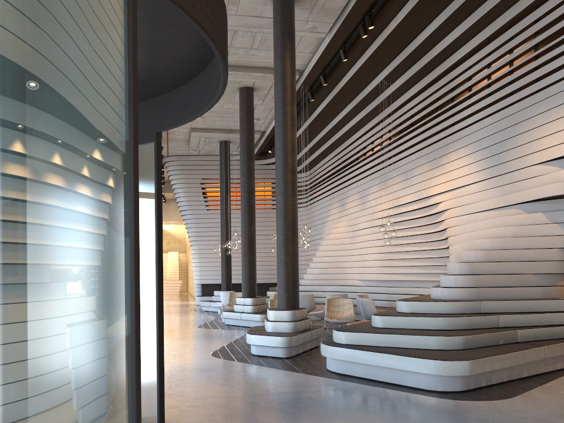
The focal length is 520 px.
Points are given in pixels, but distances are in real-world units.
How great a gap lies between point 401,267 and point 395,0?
6278 mm

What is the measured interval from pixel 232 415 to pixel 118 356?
322cm

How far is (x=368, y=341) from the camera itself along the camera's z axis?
21.2 ft

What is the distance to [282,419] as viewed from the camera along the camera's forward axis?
14.8 ft

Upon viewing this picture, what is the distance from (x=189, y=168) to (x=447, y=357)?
17056 millimetres

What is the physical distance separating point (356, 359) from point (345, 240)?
957 cm

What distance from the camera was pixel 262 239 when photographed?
69.8 feet

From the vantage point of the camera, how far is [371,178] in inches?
557

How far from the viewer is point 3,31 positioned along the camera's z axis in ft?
5.29

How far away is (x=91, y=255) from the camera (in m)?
1.72

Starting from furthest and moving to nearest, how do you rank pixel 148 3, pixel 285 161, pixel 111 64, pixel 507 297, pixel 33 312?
pixel 285 161
pixel 507 297
pixel 148 3
pixel 111 64
pixel 33 312

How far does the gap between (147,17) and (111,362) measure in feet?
6.40

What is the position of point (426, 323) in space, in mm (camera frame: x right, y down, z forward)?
(1886, 1455, 6637)

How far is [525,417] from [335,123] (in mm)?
11590

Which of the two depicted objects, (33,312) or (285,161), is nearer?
(33,312)

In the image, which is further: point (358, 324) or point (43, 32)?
point (358, 324)

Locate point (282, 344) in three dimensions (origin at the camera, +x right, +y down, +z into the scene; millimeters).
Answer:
(10, 2037, 7768)

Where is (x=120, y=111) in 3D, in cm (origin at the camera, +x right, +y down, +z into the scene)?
(-58, -35, 188)

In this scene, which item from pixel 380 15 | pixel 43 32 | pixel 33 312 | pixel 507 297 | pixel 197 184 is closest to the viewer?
pixel 33 312

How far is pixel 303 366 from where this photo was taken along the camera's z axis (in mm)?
7170

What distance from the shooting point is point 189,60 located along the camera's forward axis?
347 centimetres

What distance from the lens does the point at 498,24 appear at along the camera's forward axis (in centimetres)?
874

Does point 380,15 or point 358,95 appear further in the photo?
point 358,95
